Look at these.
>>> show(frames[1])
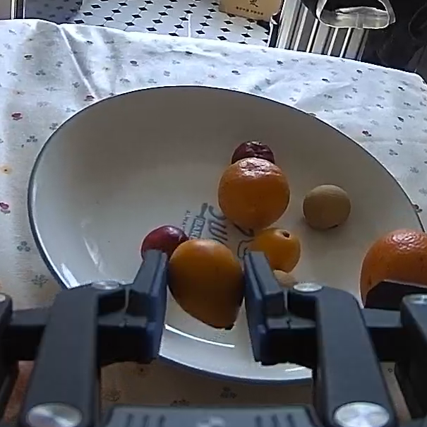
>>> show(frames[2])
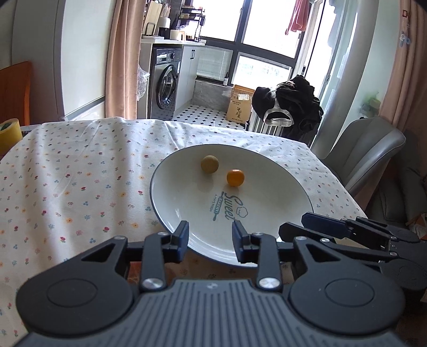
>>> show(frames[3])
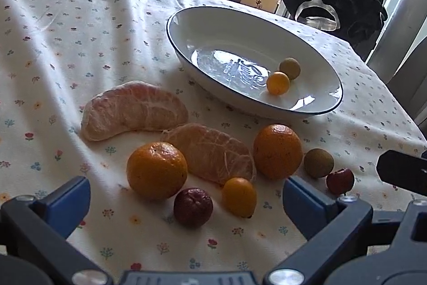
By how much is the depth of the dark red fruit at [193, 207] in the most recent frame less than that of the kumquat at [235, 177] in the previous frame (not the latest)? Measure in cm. 7.9 cm
